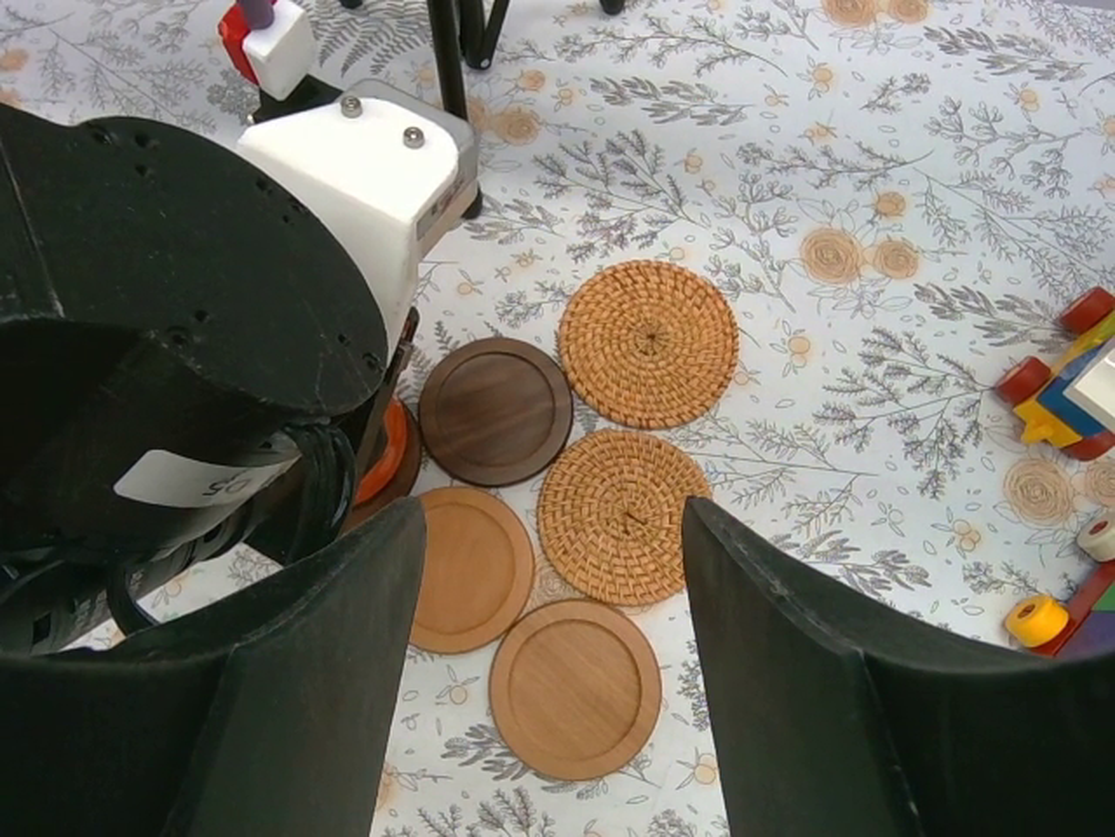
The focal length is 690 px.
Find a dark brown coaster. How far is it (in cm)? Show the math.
Position in the image: (497, 400)
Edge pixels: (418, 412), (572, 412)
Apparent span = 572 - 418 = 154 px
Actual span ~ 8.9 cm
Depth = focal length * actual span / apparent span = 690 * 8.9 / 154 = 39.9 cm
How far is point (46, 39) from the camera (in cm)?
48.3
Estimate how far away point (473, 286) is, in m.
0.425
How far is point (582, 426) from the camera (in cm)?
40.0
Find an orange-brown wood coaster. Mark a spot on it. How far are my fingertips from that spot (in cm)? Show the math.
Where the fingertips would meet: at (551, 514), depth ~ 14.9 cm
Orange-brown wood coaster: at (478, 574), depth ~ 37.3 cm
Forward = object depth - fingertip depth = 37.3 - 14.9 = 22.4 cm
Right of the fingertips ~ -4.2 cm
Down from the fingertips ~ 6.2 cm
Distance = sqrt(forward**2 + right**2 + down**2) = sqrt(22.4**2 + (-4.2)**2 + 6.2**2) = 23.6 cm
